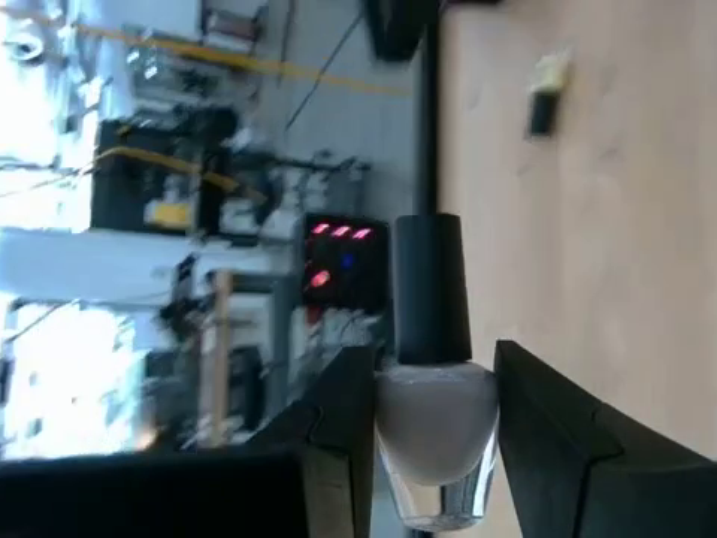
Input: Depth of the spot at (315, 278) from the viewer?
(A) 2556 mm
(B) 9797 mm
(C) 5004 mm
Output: A
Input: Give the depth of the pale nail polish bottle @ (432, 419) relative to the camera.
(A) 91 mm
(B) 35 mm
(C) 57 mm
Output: A
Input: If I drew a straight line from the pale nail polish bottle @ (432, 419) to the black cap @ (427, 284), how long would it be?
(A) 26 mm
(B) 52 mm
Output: A
